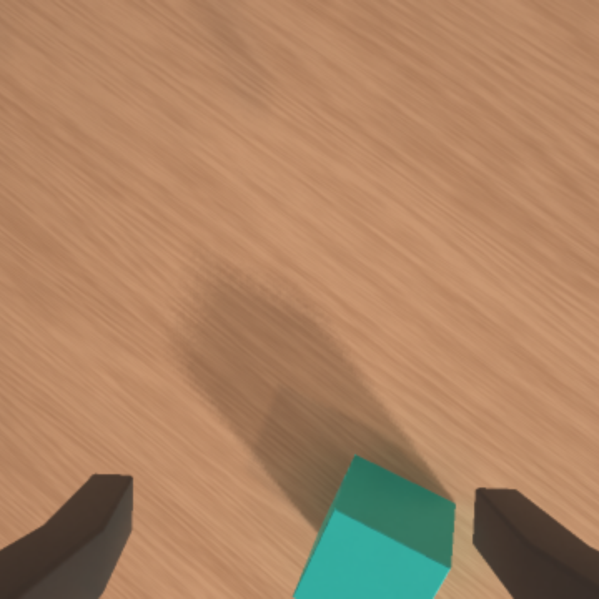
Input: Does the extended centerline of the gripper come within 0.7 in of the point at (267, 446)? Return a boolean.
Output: False
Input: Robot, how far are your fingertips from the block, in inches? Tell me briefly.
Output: My estimate: 4.0 in.
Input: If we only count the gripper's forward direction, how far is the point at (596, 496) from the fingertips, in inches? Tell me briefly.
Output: 4.0 in ahead.
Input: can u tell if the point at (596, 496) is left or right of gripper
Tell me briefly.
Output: Right for the point at (596, 496).
